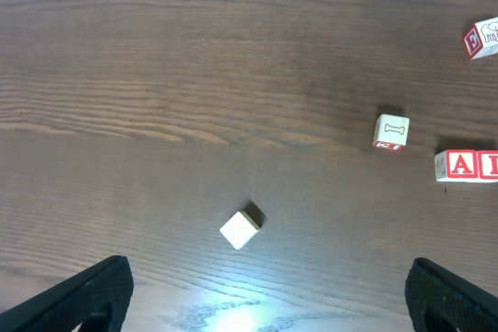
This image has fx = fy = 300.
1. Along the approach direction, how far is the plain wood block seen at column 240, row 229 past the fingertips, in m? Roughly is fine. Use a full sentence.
Only counting the approach direction, the plain wood block seen at column 240, row 229 is forward of the fingertip plane by 0.19 m.
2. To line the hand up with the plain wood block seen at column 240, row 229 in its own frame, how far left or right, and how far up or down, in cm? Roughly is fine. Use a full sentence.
In the gripper's own frame, pointing the fingers straight at the plain wood block seen at column 240, row 229 calls for a shift of 3 cm to the left and 13 cm down.
